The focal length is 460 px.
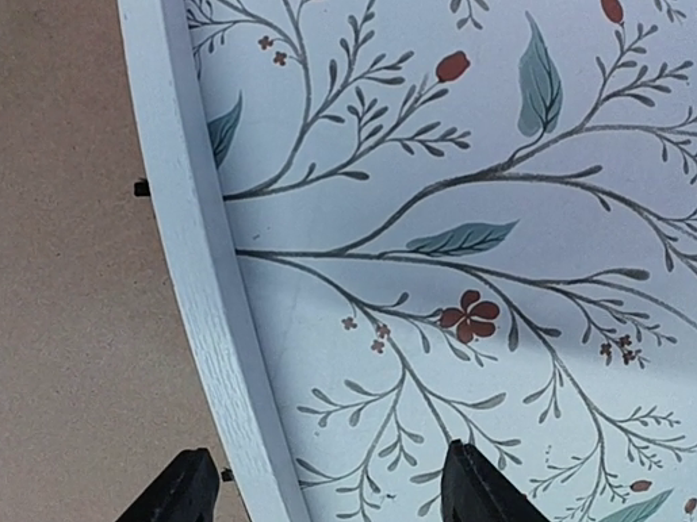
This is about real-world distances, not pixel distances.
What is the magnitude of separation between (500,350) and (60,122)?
0.16 meters

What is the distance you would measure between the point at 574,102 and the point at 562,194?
0.03m

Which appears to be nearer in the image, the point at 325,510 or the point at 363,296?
the point at 363,296

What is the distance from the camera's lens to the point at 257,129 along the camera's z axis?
0.12 metres

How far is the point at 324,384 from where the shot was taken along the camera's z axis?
0.458 feet

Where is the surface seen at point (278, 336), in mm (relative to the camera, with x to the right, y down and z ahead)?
(-21, 23, 139)

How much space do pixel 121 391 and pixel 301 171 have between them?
0.11m

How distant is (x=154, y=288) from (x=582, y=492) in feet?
0.53

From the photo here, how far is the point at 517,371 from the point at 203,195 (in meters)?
0.10

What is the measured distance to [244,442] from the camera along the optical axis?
134 mm

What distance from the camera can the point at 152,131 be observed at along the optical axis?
4.68 inches

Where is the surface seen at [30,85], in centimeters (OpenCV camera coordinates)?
(-11.7, -6.4, 13.4)

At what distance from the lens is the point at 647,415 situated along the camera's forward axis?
4.82 inches

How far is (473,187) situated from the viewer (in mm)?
118

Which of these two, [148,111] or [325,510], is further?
[325,510]

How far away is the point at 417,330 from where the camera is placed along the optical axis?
0.427ft

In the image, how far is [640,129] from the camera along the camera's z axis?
0.346 ft

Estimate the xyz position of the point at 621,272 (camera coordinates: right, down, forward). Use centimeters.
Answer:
(7.7, 0.4, 11.5)

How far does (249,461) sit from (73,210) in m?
0.10

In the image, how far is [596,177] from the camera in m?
0.11
